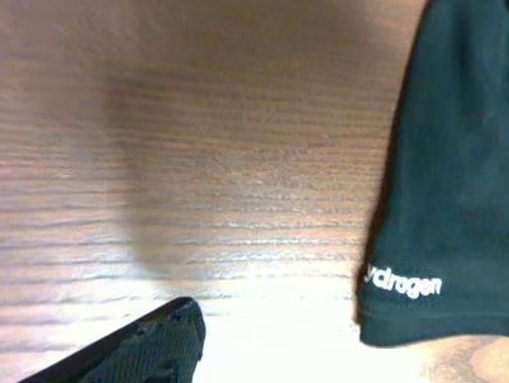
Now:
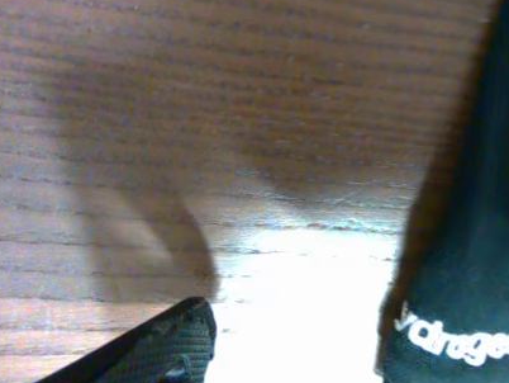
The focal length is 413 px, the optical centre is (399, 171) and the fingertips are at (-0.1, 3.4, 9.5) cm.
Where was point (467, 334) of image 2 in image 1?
[406, 277]
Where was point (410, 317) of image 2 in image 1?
[373, 270]
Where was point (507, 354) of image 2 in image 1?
[431, 293]
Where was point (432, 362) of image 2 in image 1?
[387, 295]
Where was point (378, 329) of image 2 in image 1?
[353, 290]
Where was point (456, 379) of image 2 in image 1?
[403, 306]
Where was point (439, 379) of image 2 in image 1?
[393, 306]
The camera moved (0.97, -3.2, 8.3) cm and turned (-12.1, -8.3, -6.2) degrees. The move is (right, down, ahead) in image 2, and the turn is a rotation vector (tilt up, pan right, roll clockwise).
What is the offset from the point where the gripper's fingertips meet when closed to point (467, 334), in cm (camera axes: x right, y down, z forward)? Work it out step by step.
In image 1: (406, 277)
Lens distortion: small
Without the rotation = (406, 277) rotated by (12.1, 8.3, 6.2) degrees = (459, 192)
Parallax in y = 192 - 334 = -142 px
Pixels from centre = 192 - 171 = 21 px
Depth = (focal length * move down - pixels from centre * move ahead) / parallax = (413 * (-3.2) - 21 * 8.3) / (-142) = (-1321.6 - 174.3) / (-142) = -1495.9 / (-142) = 10.5 cm
Right of the camera = (x - centre x) * depth / focal length = (467 - 399) * 10.5 / 413 = 1.7 cm
Down from the camera = (y - centre y) * depth / focal length = (334 - 171) * 10.5 / 413 = 4.1 cm
Offset = (right, down, depth) - fingertips = (1.7, 4.1, 10.5) - (-0.1, 3.4, 9.5) = (1.8, 0.7, 1.0) cm
Between the fingers? maybe
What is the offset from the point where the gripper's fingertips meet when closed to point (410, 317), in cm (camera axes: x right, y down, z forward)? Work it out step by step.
In image 1: (373, 270)
Lens distortion: small
Without the rotation = (373, 270) rotated by (12.1, 8.3, 6.2) degrees = (427, 181)
Parallax in y = 181 - 317 = -136 px
Pixels from centre = 181 - 171 = 10 px
Depth = (focal length * move down - pixels from centre * move ahead) / parallax = (413 * (-3.2) - 10 * 8.3) / (-136) = (-1321.6 - 83) / (-136) = -1404.6 / (-136) = 10.3 cm
Right of the camera = (x - centre x) * depth / focal length = (410 - 399) * 10.3 / 413 = 0.3 cm
Down from the camera = (y - centre y) * depth / focal length = (317 - 171) * 10.3 / 413 = 3.6 cm
Offset = (right, down, depth) - fingertips = (0.3, 3.6, 10.3) - (-0.1, 3.4, 9.5) = (0.4, 0.2, 0.8) cm
Between the fingers? maybe
